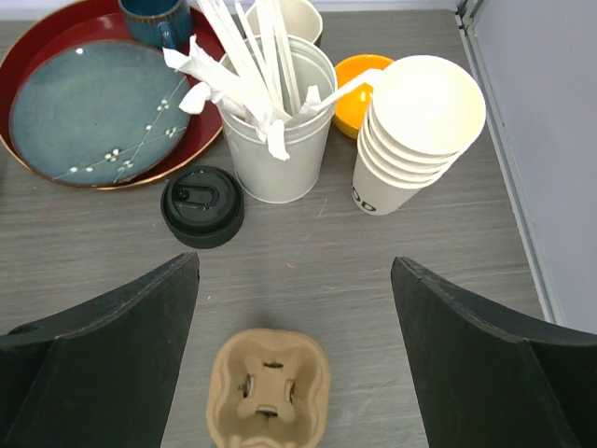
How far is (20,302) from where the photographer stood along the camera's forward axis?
0.38 meters

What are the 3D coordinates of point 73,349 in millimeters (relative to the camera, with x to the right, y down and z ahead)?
(-43, 24, 69)

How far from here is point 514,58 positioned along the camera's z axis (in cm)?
50.2

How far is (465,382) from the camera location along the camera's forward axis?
0.09m

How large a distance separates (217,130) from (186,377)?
286 mm

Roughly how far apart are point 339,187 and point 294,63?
15.8 centimetres

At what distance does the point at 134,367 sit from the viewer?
9.4 centimetres

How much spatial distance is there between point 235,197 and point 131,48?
0.26 m

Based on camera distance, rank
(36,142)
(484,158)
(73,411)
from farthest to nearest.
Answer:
(484,158) > (36,142) > (73,411)

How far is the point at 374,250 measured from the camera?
0.42m

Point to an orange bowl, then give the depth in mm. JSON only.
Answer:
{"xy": [351, 69], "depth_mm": 448}

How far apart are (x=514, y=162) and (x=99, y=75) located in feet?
1.89

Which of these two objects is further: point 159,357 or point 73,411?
point 159,357

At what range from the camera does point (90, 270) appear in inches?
15.73

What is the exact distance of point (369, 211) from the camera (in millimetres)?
426

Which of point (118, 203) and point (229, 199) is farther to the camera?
point (118, 203)

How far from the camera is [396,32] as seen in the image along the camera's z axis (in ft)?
1.76

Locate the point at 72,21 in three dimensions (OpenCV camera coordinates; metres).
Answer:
(-0.314, -0.278, 0.499)

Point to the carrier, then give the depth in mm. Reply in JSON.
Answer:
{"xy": [269, 387], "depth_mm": 353}
